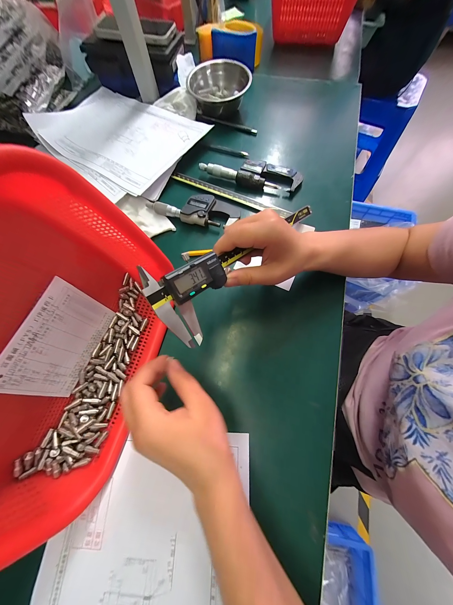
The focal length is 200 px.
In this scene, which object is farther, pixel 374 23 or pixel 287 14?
pixel 374 23

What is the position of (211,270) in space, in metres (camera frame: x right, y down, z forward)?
(-0.015, -0.031, 0.194)

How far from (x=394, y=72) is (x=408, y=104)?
0.490 ft

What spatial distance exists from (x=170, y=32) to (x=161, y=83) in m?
0.072

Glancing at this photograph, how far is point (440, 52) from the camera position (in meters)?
1.172

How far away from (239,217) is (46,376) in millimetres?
323

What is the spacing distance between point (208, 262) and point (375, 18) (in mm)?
1109

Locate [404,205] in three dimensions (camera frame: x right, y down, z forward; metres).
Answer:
(1.367, -0.748, 1.542)

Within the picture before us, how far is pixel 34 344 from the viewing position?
0.191 meters

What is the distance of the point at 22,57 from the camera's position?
0.359 m

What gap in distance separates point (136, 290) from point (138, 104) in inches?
17.20

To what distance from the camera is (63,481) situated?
0.692 ft

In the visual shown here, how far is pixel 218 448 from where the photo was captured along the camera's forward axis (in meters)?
0.164

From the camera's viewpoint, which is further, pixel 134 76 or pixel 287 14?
pixel 287 14

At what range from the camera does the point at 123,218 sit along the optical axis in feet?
0.667

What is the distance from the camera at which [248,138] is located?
404 mm

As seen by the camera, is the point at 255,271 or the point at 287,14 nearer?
the point at 255,271

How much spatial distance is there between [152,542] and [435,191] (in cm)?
226.6

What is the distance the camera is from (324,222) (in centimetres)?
33.4

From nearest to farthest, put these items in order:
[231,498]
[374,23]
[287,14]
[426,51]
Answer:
[231,498], [287,14], [374,23], [426,51]

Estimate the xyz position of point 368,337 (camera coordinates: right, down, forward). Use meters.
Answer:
(0.249, 0.061, 0.351)

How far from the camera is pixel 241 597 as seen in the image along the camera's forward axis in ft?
0.443

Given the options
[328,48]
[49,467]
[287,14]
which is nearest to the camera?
[49,467]
